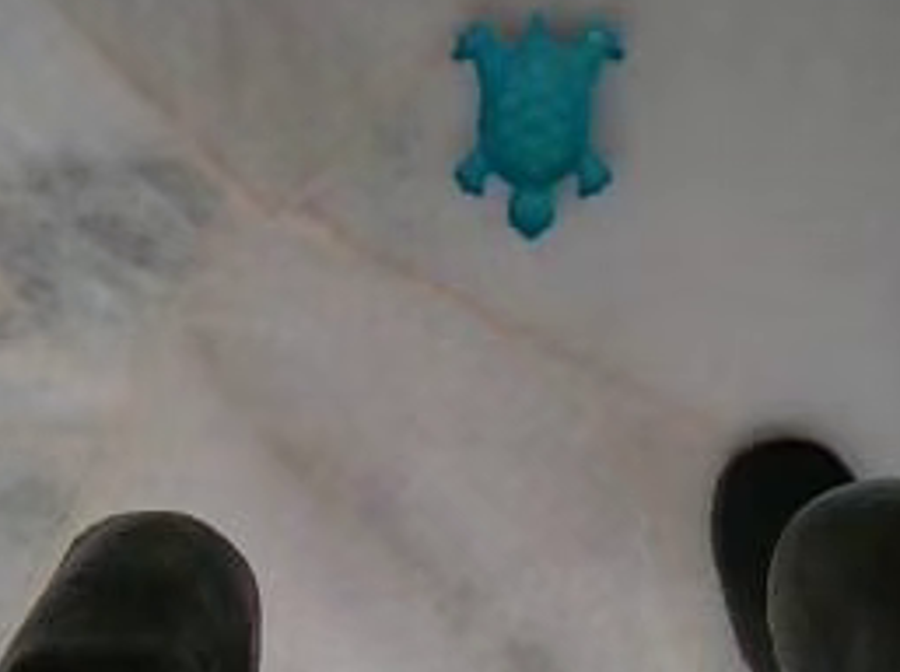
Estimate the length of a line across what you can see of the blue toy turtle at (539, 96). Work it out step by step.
Real span: about 9.2 cm
Opposite edges: (539, 15), (539, 236)
Apparent span = 236 - 15 = 221 px
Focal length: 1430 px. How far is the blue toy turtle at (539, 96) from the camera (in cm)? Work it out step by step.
Distance from the camera = focal length * real span / apparent span = 1430 * 9.2 / 221 = 59.5 cm
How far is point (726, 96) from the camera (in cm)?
60.5
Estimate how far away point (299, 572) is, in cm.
65.7
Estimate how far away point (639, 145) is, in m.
0.611
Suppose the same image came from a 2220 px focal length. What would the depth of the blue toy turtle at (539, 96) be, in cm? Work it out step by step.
Distance from the camera = focal length * real span / apparent span = 2220 * 9.2 / 221 = 92.4 cm
